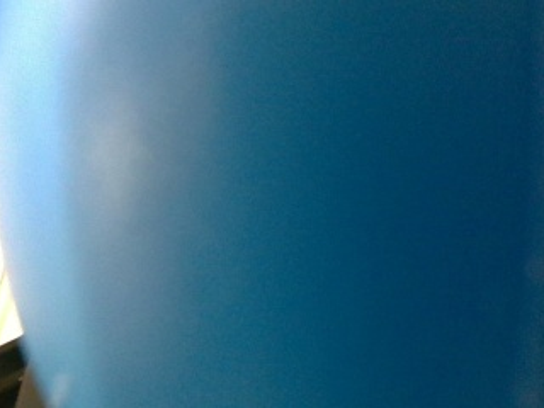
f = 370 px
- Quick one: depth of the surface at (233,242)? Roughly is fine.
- The surface at (233,242) sits about 4 centimeters away.
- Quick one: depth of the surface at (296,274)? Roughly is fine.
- The surface at (296,274) sits about 4 centimeters away.
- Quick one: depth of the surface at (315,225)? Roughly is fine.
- The surface at (315,225) sits about 4 centimeters away.
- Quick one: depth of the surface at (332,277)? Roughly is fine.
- The surface at (332,277) sits about 4 centimeters away.
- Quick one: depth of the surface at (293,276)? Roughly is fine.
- The surface at (293,276) sits about 4 centimeters away.
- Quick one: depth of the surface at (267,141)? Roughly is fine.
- The surface at (267,141) sits about 4 centimeters away.
